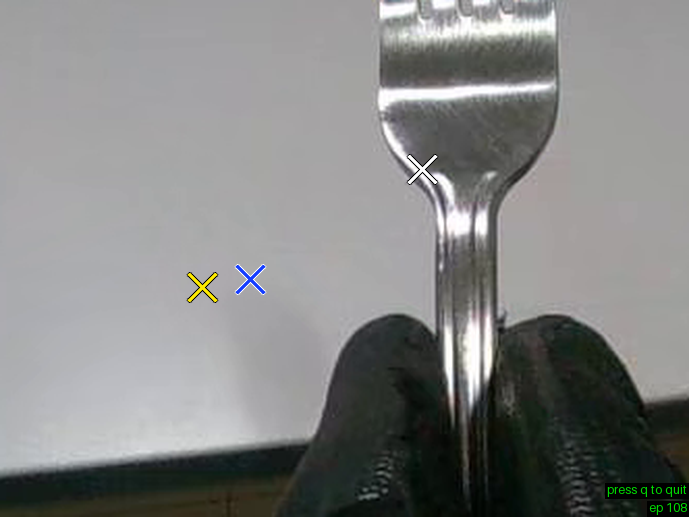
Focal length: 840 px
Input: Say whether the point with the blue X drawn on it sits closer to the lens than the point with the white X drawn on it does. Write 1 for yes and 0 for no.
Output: 0
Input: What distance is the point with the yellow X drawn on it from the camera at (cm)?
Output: 26.7
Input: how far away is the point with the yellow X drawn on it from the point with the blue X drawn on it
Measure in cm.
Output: 1.5
